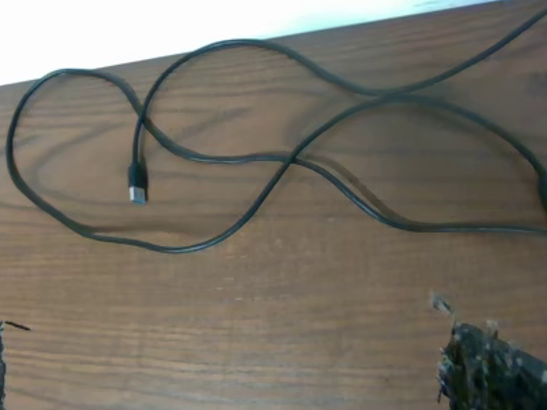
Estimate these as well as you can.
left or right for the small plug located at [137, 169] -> Left.
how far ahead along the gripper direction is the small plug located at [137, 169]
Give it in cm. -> 27.9 cm.
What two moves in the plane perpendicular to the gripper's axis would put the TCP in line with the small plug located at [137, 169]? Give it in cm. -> 6.1 cm to the left, then 4.9 cm down.
